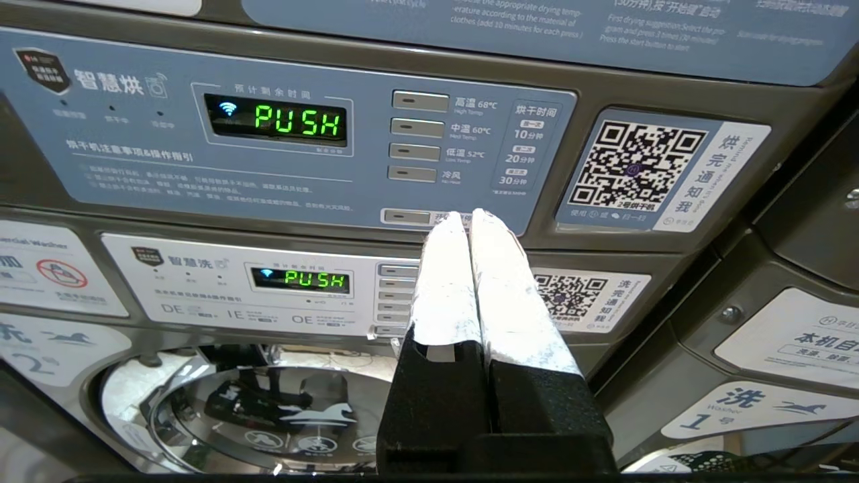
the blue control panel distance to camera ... 234 millimeters
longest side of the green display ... 68 millimeters
